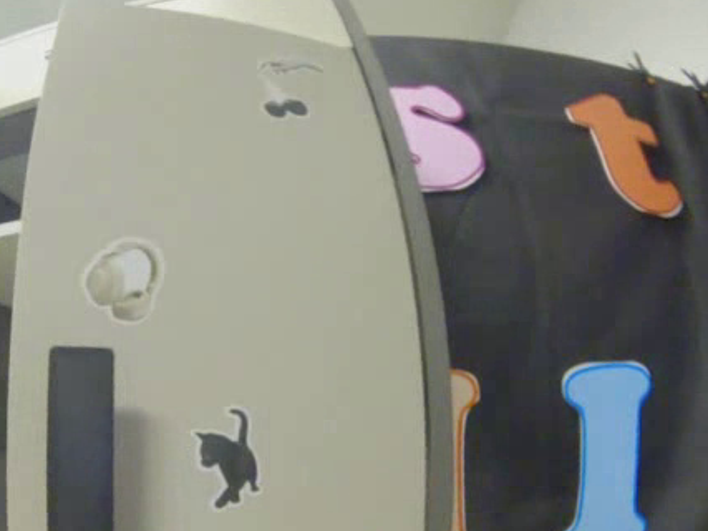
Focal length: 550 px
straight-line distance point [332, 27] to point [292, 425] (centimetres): 43.8
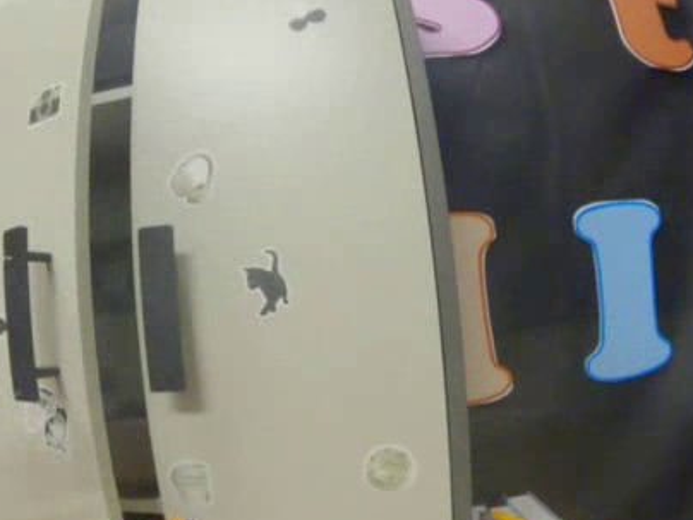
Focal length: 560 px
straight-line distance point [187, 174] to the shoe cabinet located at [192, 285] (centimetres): 11.5
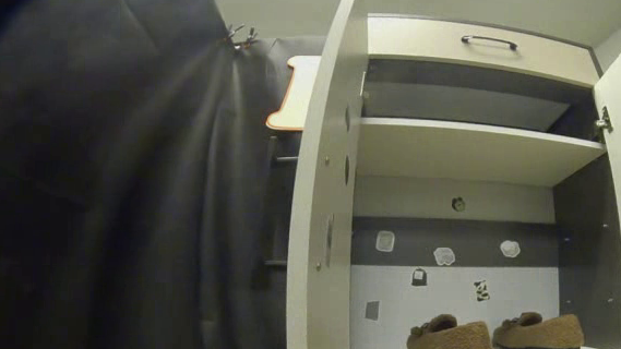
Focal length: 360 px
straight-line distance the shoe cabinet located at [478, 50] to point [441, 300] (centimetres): 59.9
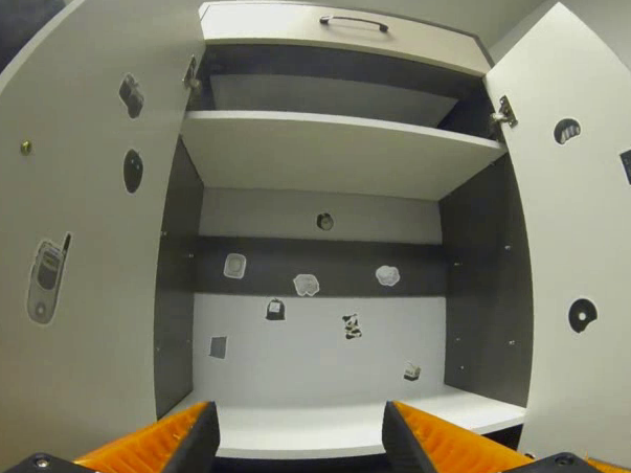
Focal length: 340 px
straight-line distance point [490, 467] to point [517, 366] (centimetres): 38.5
